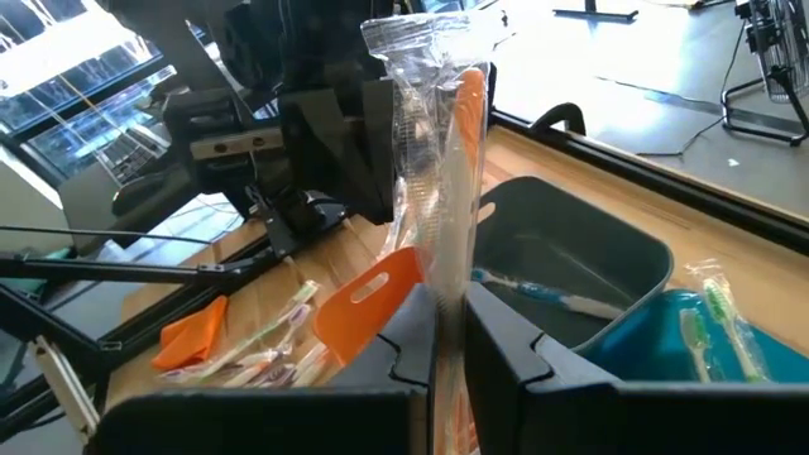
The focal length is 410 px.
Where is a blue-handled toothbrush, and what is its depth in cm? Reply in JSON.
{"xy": [571, 302], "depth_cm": 39.4}
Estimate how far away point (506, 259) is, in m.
0.477
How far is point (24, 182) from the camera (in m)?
2.770
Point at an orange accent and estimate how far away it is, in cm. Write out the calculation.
Pixel: (190, 334)
Endpoints: (152, 361), (220, 324)
Size in pixels = √((220 - 152)² + (361 - 324)²) = 77 px
True size ≈ 10.2 cm
Distance = focal length · true size / size in pixels = 410 · 10.2 / 77 = 54.3 cm
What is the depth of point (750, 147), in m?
1.550
